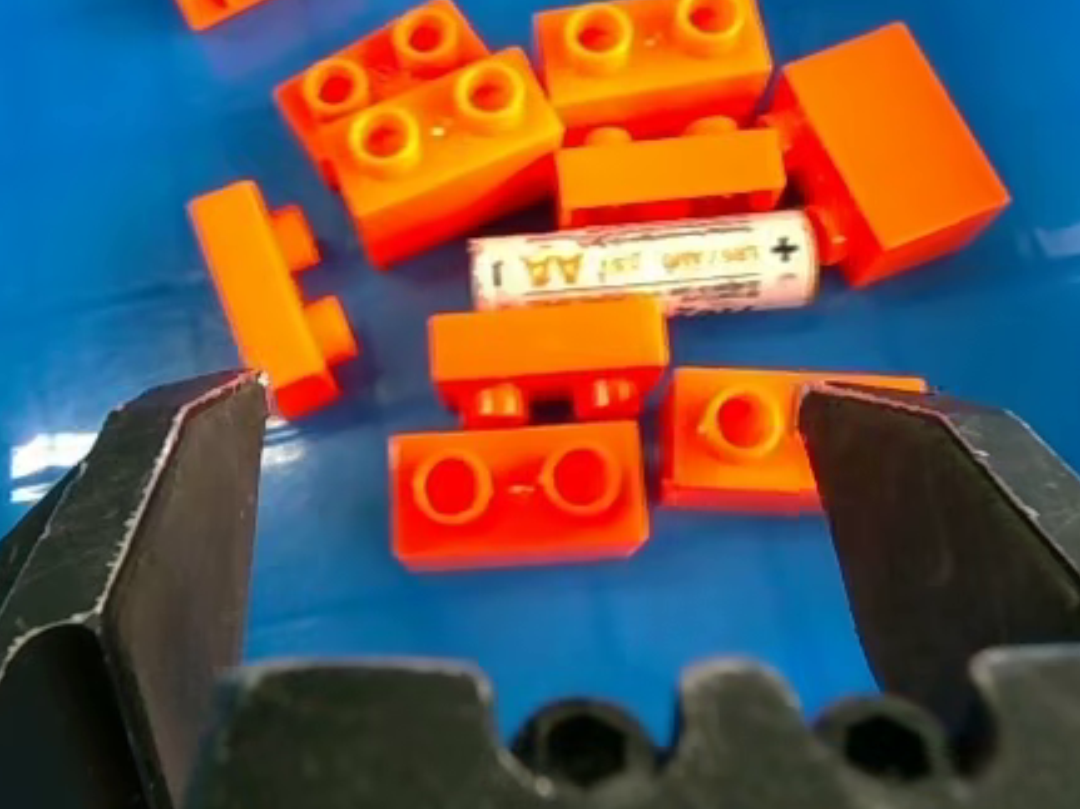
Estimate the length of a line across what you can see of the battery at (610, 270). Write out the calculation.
Actual size ≈ 4.7 cm
Edge pixels: (473, 279), (818, 257)
Size in the image = √((818 - 473)² + (279 - 257)²) = 346 px
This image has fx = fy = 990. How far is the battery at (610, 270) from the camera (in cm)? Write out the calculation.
Depth = focal length × actual size / size in the image = 990 × 4.7 / 346 = 13.4 cm
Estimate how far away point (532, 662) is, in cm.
12.8
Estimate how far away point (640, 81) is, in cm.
13.6
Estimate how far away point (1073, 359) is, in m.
0.136
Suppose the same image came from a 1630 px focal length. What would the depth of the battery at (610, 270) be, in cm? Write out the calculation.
Depth = focal length × actual size / size in the image = 1630 × 4.7 / 346 = 22.1 cm
